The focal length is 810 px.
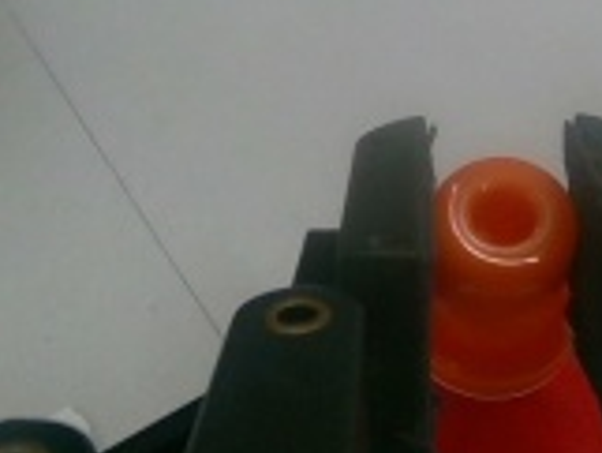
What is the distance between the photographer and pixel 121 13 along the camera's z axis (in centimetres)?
23.6

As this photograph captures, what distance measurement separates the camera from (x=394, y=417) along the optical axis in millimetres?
79

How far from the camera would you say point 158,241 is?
0.184 meters

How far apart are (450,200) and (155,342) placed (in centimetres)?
9.2

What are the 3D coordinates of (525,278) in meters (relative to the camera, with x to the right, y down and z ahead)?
(0.026, 0.006, 0.090)

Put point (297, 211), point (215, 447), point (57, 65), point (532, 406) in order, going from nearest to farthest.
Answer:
1. point (215, 447)
2. point (532, 406)
3. point (297, 211)
4. point (57, 65)

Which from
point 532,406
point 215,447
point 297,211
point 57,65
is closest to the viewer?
point 215,447

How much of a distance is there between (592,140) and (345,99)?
0.114 metres

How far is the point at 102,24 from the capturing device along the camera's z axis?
23.4 centimetres

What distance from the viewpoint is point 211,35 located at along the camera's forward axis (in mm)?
223

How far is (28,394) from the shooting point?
0.167 metres

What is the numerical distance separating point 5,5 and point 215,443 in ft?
0.715

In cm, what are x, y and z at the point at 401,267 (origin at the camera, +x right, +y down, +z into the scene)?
(1.0, 0.4, 7.5)

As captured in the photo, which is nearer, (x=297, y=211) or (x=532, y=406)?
(x=532, y=406)

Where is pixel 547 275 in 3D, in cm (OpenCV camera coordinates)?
(2.8, 0.6, 9.1)

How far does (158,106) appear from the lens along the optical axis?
21.0cm

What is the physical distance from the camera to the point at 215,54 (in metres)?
0.219

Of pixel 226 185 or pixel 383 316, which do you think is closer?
pixel 383 316

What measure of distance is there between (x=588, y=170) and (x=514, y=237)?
0.040 feet

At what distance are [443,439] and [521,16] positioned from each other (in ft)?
0.404

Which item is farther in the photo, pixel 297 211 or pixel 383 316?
pixel 297 211

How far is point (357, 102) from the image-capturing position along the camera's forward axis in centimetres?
19.9

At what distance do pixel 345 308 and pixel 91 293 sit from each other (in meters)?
0.116
